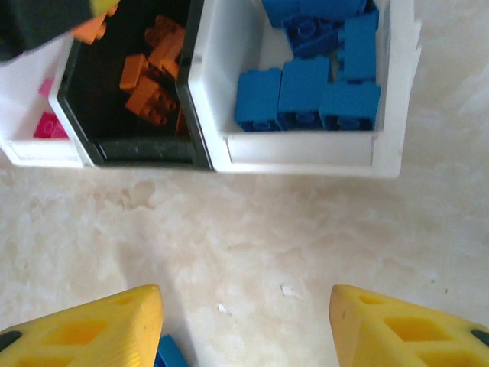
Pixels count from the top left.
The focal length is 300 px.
Operator: Is the blue brick seen at [258, 87] right of the gripper or left of it? Answer in a sentence.
Robot: Pretty sure it's right.
Operator: what's the forward distance to the blue brick seen at [258, 87] from the fingertips along the gripper's axis
Measure in cm. Tell me briefly.
Robot: Still 15.5 cm.
Operator: How far should the hand move laterally to line up with the black container seen at [99, 70]? Measure in cm. Answer in a sentence.
Robot: It comes to 12.3 cm to the left.
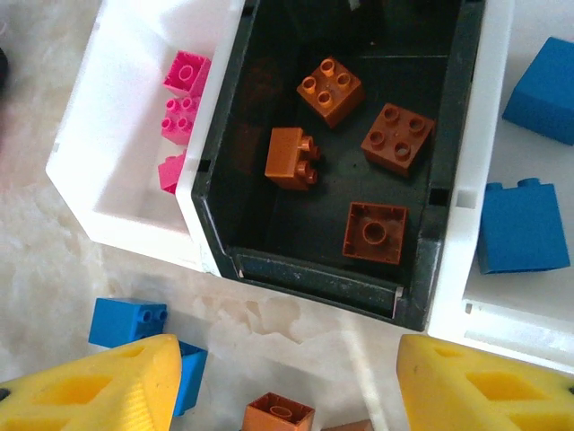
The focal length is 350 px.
Operator: Is the orange-brown brick seen at [334, 92] right of the gripper or left of it? Answer in a sentence.
Robot: Pretty sure it's right.
Operator: what's the forward distance to the pink lego seen at [186, 78] from the fingertips along the gripper's axis
Measure in cm. Tell me briefly.
Robot: Still 23.1 cm.
Operator: How far should the hand move laterally to line up with the blue brick seen at [521, 238]? Measure in cm. Answer in a sentence.
Robot: It comes to 10.7 cm to the right.
